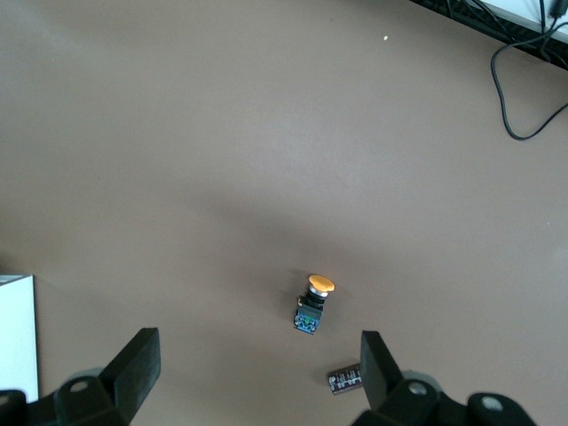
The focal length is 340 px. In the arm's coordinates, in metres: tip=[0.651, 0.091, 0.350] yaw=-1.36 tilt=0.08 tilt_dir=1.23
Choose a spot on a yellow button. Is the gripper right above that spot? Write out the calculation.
Yellow button: at (320, 283)
Spot straight below the gripper: (293, 237)
Error right in the image ≈ 0.040 m
Error up in the image ≈ -0.064 m
Image right, in the arm's axes = (cos(yaw), sin(yaw)) = (cos(-1.36), sin(-1.36)) = (0.209, -0.978)
Image up, in the arm's axes = (-sin(yaw), cos(yaw)) = (0.978, 0.209)
Move = error right · image right + error up · image up = 0.040 · (0.209, -0.978) + (-0.064) · (0.978, 0.209) = (-0.054, -0.052) m
Goal = tip + move = (0.651, 0.091) + (-0.054, -0.052) = (0.597, 0.039) m
Length of the move = √((-0.054)² + (-0.052)²) = 0.075 m
Lined up (within 0.02 m)? 0.075 ≥ 0.02, so no
